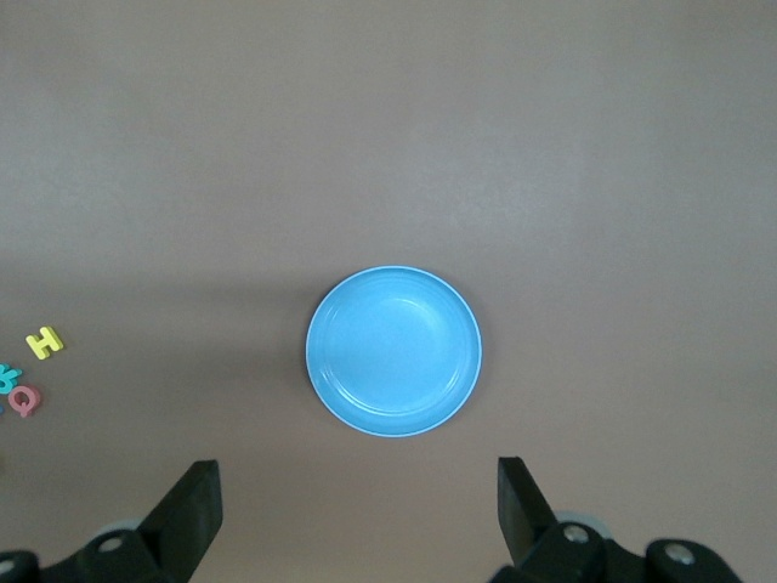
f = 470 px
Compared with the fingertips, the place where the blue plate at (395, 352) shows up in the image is higher.
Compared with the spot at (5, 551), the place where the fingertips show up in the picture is higher.
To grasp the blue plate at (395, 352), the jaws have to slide right.
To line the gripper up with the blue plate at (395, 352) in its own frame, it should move 1.9 cm to the right and 5.3 cm down.
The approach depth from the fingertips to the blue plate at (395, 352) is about 37.8 cm.
